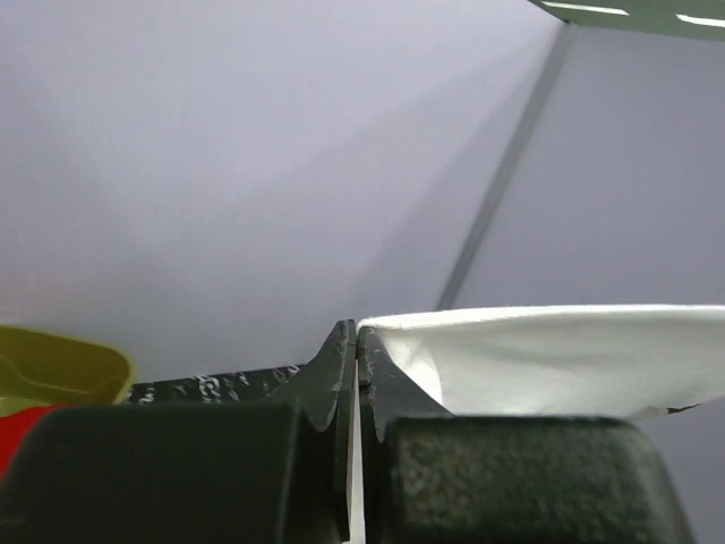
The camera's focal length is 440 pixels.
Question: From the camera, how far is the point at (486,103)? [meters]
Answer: 0.977 m.

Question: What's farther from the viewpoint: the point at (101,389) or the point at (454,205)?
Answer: The point at (454,205).

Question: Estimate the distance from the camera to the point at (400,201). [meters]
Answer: 1.002 m.

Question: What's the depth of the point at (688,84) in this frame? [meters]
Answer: 0.806 m.

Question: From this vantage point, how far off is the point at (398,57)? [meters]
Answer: 0.807 m.

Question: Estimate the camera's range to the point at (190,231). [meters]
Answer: 0.785 m.

